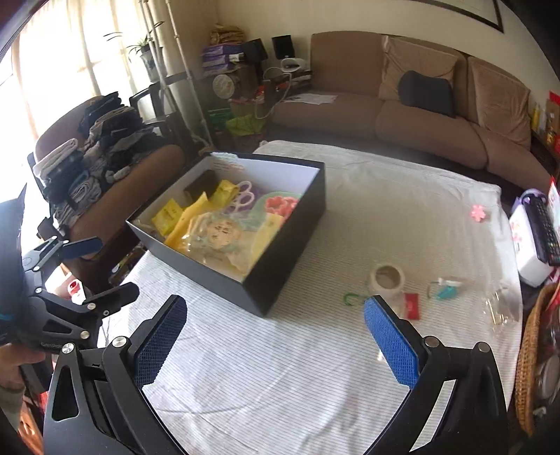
<question>Distance of the black box at (287, 245) from the lens in centimeters? Don't use digits.</question>
<answer>Thirty-one centimetres.</answer>
<question>please estimate depth for the tape roll at (386, 278)
[centimeters] Don't use digits.</question>
<answer>Thirty centimetres.</answer>
<question>Need depth of point (282, 262) from the camera. [centimeters] Don't use digits.</question>
<answer>Thirty-one centimetres.</answer>
<question>Guess how far point (180, 236) is from the lens. [centimeters] Don't use digits.</question>
<answer>Thirty-eight centimetres.</answer>
<question>What's the spatial distance between the tape roll at (386, 278) and the black box at (287, 245) in centimeters? Don't use digits.</question>
<answer>Seventeen centimetres.</answer>
<question>What's nearer the camera in this picture, point (105, 242) or point (217, 78)?</question>
<answer>Point (105, 242).</answer>
<question>Taking point (390, 268) as the closer one, how much farther is point (401, 184) in centimeters? Don't use digits.</question>
<answer>Seventeen centimetres.</answer>
